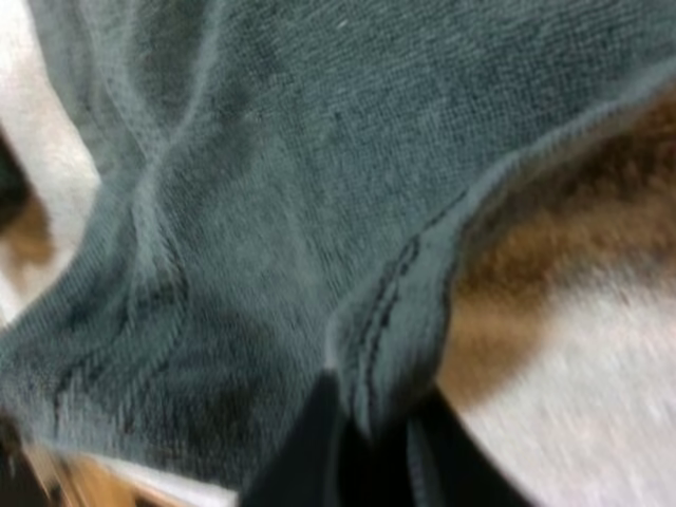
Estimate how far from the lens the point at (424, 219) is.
0.136 m, roughly.
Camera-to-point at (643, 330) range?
Maybe 0.159 m.
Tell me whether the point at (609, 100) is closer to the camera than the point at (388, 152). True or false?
true
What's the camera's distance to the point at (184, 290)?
0.195 m from the camera.
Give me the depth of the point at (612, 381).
It's 0.171 m away.
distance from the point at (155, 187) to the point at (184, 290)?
Around 0.032 m.
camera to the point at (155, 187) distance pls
Looks like 0.187 m.
